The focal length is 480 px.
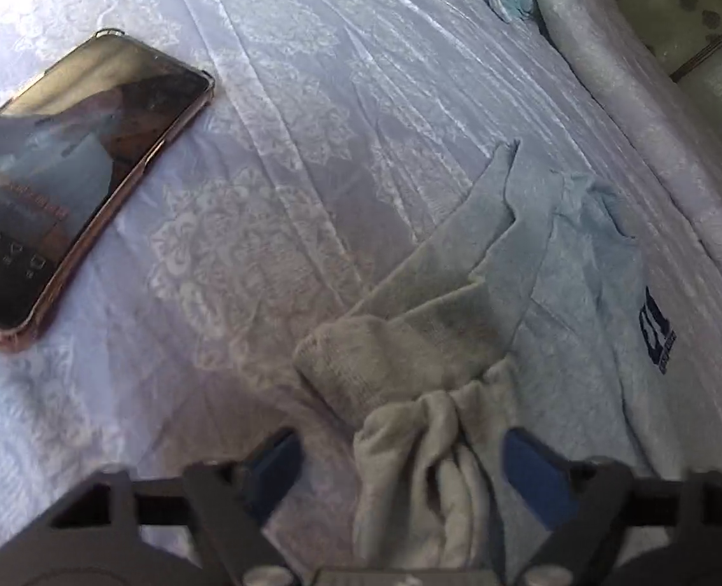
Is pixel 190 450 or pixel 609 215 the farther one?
pixel 609 215

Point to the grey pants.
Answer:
(447,335)

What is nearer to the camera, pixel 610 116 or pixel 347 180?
pixel 347 180

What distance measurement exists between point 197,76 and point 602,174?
48.9cm

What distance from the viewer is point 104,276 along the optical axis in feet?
0.496

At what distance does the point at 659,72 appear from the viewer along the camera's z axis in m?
1.081

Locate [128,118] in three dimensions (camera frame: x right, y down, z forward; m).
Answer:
(-0.102, -0.077, 0.179)

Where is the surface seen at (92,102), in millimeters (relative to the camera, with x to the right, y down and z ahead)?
(-118, -84, 171)

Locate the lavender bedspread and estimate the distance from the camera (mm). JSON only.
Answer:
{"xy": [332, 80], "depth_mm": 302}

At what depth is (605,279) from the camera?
321mm

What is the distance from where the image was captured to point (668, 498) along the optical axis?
2.80 inches

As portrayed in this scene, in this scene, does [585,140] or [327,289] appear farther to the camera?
[585,140]

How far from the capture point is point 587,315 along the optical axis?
0.881 feet

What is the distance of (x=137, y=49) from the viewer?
20.0 centimetres

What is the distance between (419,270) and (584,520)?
6.85 inches

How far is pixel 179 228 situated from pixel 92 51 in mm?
113

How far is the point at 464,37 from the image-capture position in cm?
50.1

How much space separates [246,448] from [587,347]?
0.666ft

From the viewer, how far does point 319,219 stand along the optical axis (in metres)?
0.225
